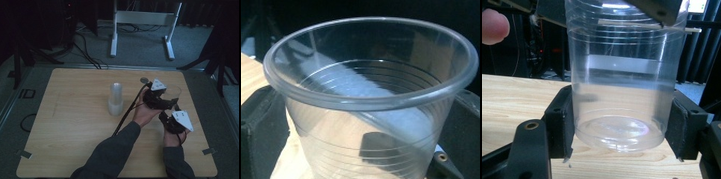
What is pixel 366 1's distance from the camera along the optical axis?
1.101 m

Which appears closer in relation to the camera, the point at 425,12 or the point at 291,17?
the point at 425,12

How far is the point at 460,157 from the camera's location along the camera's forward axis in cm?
9.0

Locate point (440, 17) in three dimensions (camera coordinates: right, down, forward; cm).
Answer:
(31.6, -28.5, 95.8)

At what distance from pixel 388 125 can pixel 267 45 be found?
1.466 metres

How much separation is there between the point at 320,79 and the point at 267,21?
1330 millimetres

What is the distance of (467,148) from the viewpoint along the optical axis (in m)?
0.086

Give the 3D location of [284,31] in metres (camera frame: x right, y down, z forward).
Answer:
(-0.484, -0.367, 1.443)

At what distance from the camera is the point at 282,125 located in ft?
0.297

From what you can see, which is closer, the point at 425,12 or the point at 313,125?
the point at 313,125

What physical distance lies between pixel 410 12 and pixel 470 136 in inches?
39.62

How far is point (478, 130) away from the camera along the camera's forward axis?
80 mm

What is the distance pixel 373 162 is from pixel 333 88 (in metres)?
0.067

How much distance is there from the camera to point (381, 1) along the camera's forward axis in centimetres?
106.6

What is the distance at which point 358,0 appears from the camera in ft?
3.685

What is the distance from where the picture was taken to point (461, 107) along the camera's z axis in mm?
88

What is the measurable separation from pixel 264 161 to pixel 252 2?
1.369 metres

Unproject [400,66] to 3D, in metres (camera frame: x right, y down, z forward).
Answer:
(0.020, -0.012, 0.125)

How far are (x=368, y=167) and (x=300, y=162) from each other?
9.34 inches

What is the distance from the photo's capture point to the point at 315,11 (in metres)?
1.286

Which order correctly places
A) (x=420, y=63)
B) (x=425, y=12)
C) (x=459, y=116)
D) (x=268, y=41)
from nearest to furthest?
(x=459, y=116) < (x=420, y=63) < (x=425, y=12) < (x=268, y=41)

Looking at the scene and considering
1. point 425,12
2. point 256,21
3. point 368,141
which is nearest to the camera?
point 368,141

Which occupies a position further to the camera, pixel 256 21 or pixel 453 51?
pixel 256 21
